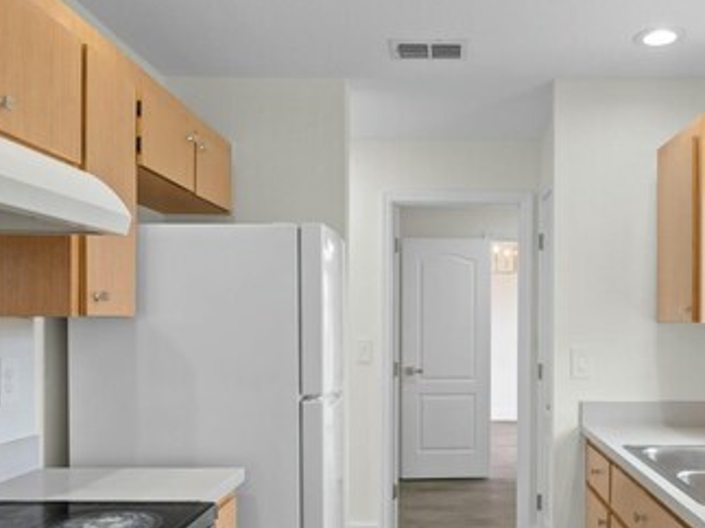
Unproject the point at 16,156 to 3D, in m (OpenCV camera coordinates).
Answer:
(-0.63, -0.20, 1.54)

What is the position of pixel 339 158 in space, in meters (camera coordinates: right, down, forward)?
(-0.04, -0.46, 3.33)

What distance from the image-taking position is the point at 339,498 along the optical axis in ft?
8.66

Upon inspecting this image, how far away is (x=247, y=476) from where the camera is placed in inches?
92.0

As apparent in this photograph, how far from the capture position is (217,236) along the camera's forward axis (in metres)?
2.43

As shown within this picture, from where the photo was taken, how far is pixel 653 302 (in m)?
3.09

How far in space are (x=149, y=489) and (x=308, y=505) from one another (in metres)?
0.50

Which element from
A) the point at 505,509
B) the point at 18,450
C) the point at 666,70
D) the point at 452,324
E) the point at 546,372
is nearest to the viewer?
the point at 18,450

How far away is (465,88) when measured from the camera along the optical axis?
11.1 feet

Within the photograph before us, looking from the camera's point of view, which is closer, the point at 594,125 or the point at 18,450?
the point at 18,450

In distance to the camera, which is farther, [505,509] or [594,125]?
[505,509]

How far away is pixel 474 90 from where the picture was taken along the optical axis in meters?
3.40

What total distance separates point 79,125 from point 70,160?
0.11 m

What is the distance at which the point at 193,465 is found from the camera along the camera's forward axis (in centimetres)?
236

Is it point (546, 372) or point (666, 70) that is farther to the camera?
point (546, 372)

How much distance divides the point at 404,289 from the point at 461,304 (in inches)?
18.9

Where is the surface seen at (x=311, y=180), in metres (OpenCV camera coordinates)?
(-0.17, -0.36, 3.33)

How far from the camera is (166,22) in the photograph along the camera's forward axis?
2852mm

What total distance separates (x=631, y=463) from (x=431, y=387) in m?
3.77

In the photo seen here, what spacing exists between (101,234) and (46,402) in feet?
2.43

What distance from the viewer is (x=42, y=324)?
245 centimetres

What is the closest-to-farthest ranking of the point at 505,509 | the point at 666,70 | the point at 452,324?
the point at 666,70 < the point at 505,509 < the point at 452,324

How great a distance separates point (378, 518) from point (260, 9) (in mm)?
2770
